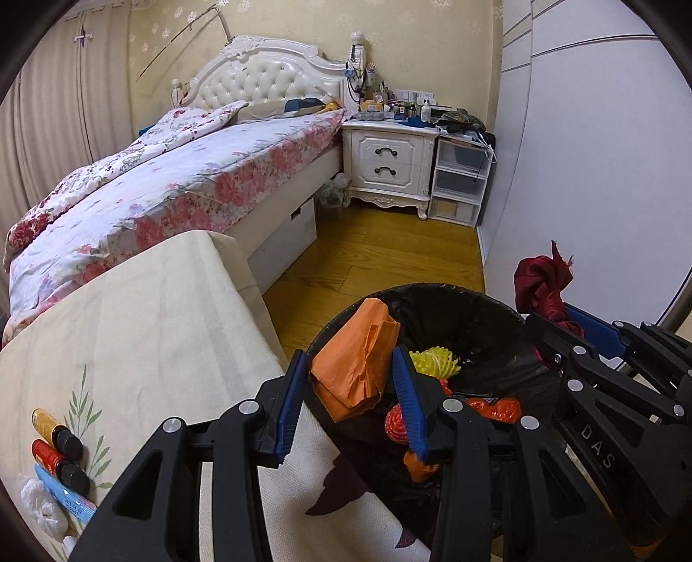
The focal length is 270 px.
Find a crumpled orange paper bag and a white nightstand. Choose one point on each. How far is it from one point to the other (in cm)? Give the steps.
Crumpled orange paper bag: at (354, 363), depth ≈ 10.9 cm
White nightstand: at (389, 164), depth ≈ 137.0 cm
Offset across the image ≈ 77.3 cm
Depth offset = 137.0 − 10.9 = 126.1 cm
Distance = √(offset across the image² + depth offset²) = √(77.3² + 126.1²) = 147.9 cm
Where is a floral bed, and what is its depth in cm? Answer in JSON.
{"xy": [173, 182], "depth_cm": 52.7}
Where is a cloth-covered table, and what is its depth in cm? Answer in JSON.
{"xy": [142, 329], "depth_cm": 16.7}
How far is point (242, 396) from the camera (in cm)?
13.5
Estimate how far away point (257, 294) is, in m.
0.406
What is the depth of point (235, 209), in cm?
71.7
